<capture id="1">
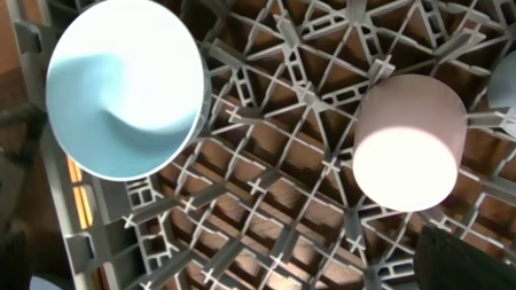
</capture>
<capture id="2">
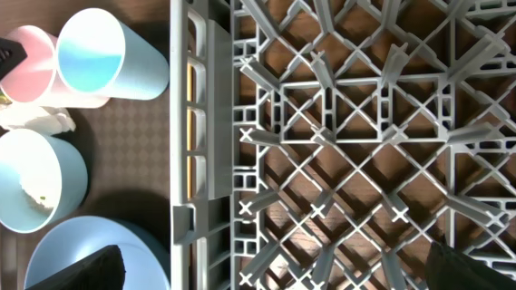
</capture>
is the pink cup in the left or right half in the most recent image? Left
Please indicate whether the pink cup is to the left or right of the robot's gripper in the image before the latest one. Right
